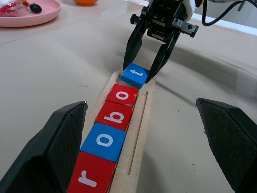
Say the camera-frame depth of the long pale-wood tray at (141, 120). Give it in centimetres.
approximately 16.8 cm
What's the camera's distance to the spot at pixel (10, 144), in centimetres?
approximately 13.2 cm
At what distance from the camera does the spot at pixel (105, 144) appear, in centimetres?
approximately 13.7 cm
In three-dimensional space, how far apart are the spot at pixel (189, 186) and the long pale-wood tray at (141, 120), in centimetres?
approximately 7.3 cm
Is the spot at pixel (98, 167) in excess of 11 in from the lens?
nope
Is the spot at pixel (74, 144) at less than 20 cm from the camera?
yep
